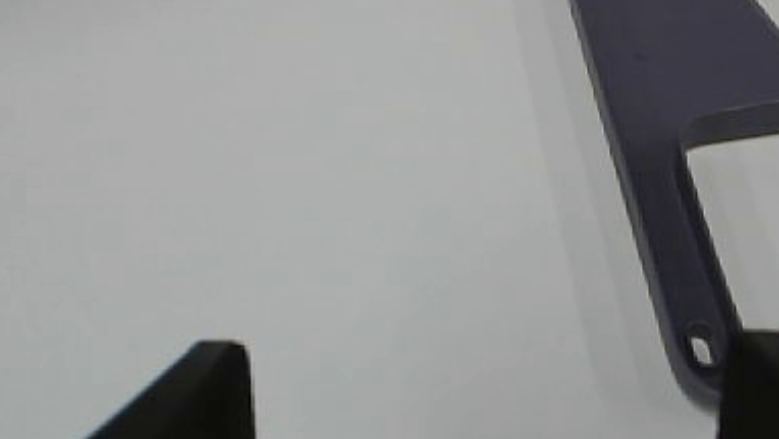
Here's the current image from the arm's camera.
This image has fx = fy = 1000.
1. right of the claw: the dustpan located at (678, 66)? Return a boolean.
true
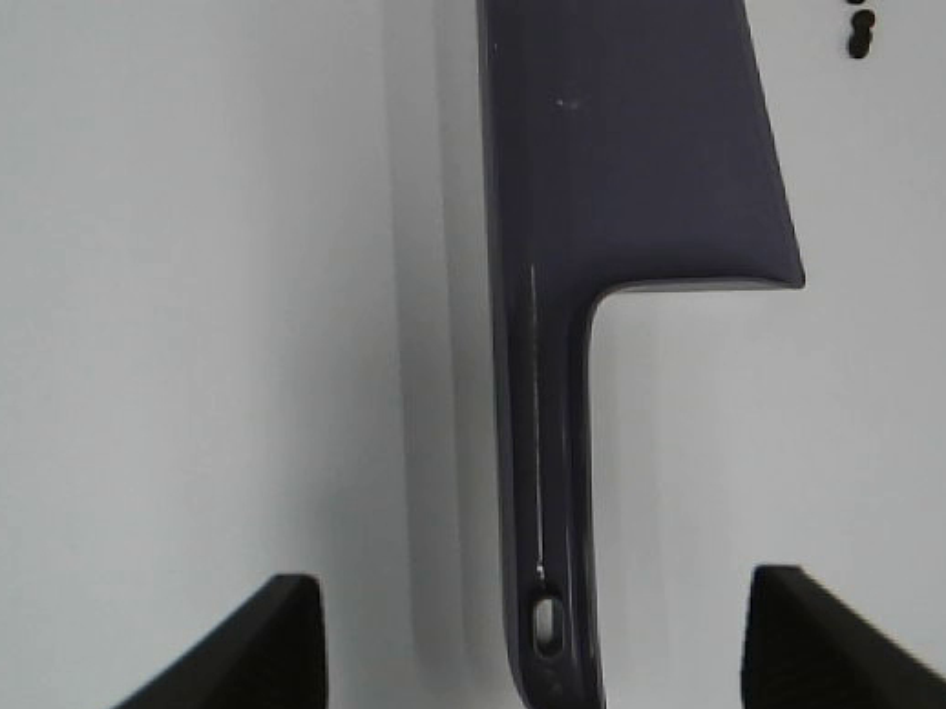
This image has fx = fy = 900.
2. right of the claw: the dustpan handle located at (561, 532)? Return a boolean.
true
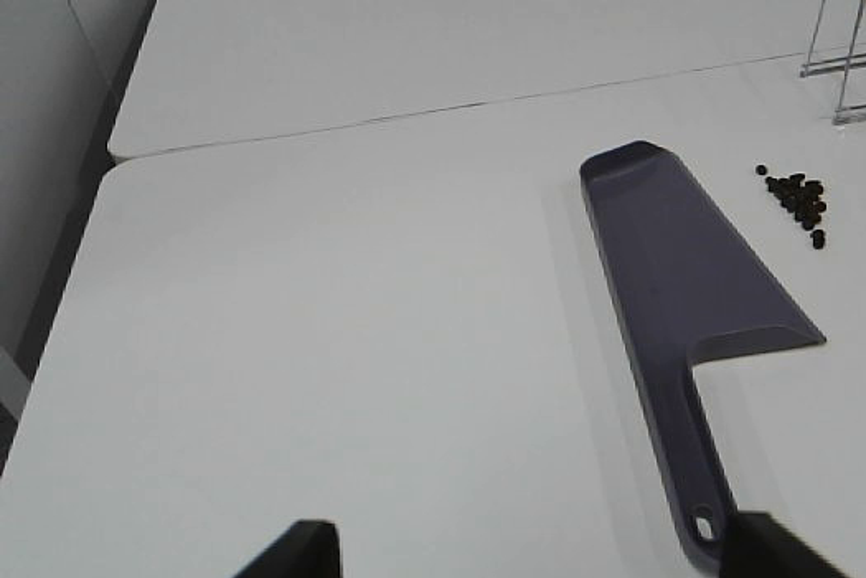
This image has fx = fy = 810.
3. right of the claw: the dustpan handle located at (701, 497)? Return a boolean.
true
